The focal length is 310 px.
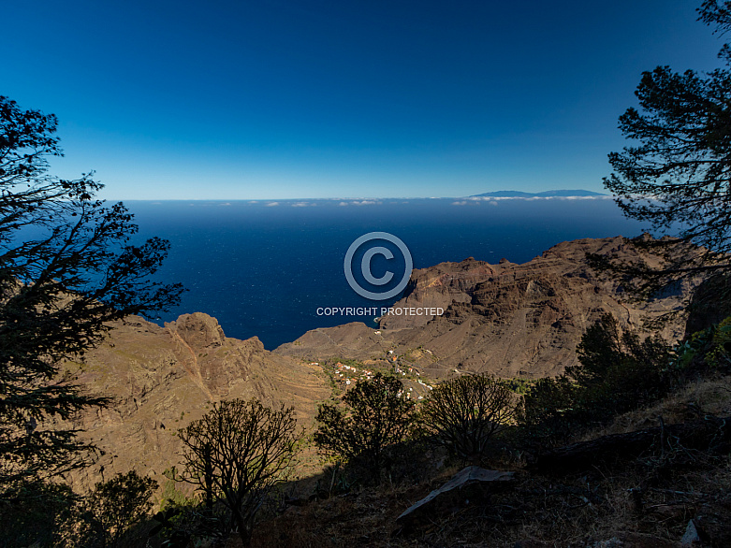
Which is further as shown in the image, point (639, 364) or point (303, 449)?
point (303, 449)

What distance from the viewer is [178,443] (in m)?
30.6

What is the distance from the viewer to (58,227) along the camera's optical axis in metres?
6.14

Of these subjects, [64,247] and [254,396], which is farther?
[254,396]

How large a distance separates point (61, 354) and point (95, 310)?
3.92ft

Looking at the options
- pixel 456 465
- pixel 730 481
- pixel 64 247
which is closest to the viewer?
pixel 730 481

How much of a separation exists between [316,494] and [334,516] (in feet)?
11.2

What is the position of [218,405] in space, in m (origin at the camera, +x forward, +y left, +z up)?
(35.58, 16.35, -14.81)

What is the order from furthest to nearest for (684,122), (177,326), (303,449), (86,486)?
(177,326) → (303,449) → (86,486) → (684,122)

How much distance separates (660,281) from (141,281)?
13.5 m

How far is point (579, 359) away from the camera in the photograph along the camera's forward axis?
2085 cm

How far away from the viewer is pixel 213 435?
9.84 metres

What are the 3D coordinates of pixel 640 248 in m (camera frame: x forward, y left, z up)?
(8.89, -8.39, 0.78)

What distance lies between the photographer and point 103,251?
6.54 metres

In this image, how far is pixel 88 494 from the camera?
20341 millimetres

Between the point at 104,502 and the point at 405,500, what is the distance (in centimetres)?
1918

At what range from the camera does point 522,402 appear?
2021cm

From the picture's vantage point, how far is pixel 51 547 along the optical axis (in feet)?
46.5

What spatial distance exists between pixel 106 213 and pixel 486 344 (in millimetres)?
76454

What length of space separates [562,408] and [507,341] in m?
61.2

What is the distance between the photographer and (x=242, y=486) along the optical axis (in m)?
8.78

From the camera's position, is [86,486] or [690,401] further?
[86,486]

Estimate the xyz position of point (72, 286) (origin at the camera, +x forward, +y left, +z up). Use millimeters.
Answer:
(6310, 5666, -247)
